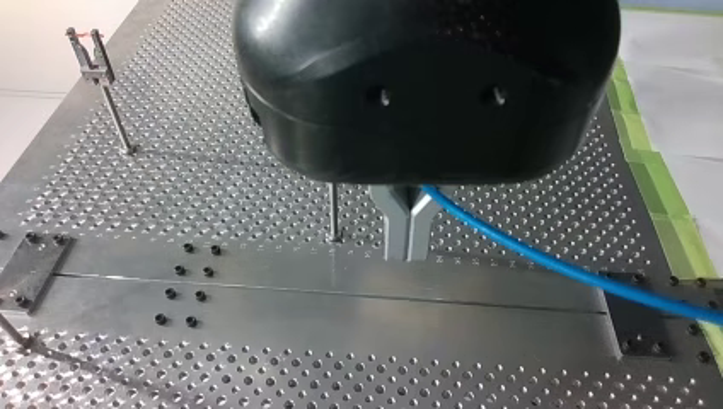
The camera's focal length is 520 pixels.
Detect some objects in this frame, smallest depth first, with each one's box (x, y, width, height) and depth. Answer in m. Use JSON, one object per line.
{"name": "thin metal post", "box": [0, 314, 29, 34], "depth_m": 0.472}
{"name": "flat gray metal plate", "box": [0, 0, 723, 409], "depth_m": 0.553}
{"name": "metal post with clamp", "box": [67, 27, 69, 128], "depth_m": 0.581}
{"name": "thin metal post", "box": [327, 182, 14, 60], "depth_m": 0.587}
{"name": "thin metal post", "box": [101, 85, 34, 70], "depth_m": 0.673}

